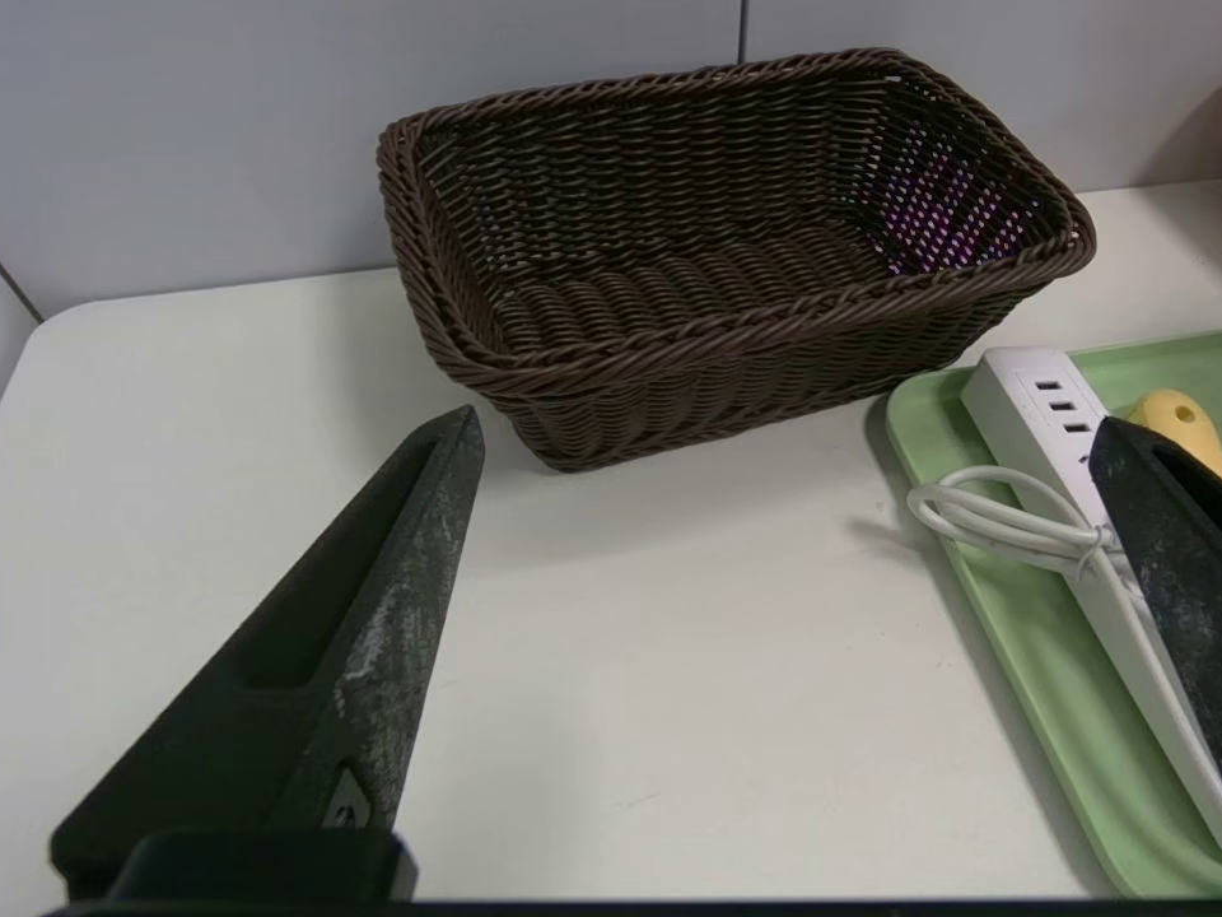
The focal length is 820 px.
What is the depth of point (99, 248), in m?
0.434
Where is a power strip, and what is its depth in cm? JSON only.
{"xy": [1030, 399], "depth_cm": 38.0}
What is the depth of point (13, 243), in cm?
42.1
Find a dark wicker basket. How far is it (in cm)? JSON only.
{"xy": [707, 246], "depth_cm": 48.8}
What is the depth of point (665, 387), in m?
0.336
